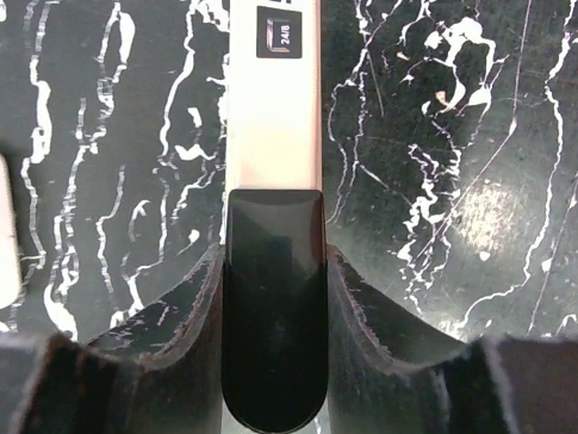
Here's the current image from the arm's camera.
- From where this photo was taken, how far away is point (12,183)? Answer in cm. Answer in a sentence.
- Point (12,183) has a depth from the camera of 30.9 centimetres.
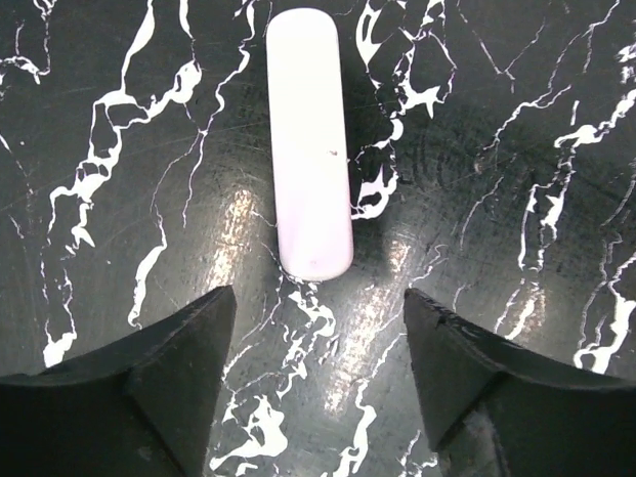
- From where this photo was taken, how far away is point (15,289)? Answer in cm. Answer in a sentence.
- Point (15,289) has a depth from the camera of 21.4 centimetres.
